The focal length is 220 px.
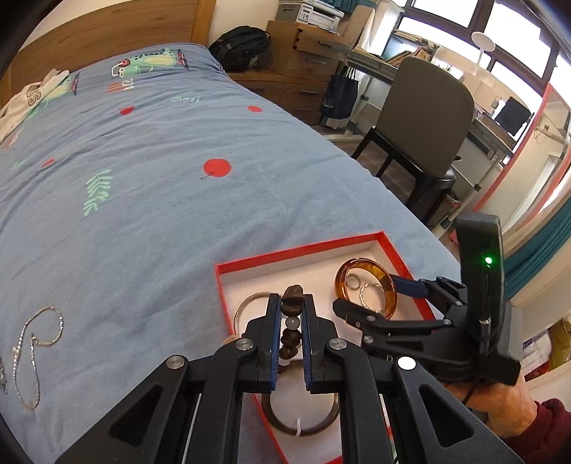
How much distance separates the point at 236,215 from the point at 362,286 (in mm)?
178

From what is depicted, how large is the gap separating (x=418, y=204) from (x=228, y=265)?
141.0 centimetres

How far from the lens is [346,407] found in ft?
0.16

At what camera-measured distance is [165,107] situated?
0.45 metres

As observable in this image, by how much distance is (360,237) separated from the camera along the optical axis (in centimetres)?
25.1

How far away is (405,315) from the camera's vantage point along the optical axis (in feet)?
0.76

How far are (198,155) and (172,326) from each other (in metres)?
0.28

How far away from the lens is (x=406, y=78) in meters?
0.67

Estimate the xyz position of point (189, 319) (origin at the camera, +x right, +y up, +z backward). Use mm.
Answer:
(-90, -81, -184)

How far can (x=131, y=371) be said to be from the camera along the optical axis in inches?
5.25

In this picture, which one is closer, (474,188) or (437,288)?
(437,288)

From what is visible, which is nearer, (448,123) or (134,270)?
(134,270)

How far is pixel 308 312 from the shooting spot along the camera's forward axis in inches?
4.11

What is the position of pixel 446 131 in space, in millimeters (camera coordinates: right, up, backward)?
(630, 407, -650)

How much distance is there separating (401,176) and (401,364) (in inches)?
71.06

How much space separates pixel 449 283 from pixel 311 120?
1.82 meters

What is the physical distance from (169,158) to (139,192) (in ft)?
0.29

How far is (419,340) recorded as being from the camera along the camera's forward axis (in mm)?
116

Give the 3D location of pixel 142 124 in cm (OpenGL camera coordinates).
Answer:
(-31.4, 23.9, -37.7)

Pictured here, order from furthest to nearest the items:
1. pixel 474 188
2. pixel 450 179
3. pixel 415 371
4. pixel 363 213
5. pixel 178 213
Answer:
pixel 474 188 > pixel 450 179 > pixel 363 213 > pixel 178 213 > pixel 415 371

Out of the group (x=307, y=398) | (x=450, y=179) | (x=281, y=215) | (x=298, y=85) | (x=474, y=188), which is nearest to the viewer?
(x=307, y=398)

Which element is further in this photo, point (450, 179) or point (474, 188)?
point (474, 188)

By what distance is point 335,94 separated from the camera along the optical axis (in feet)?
4.29
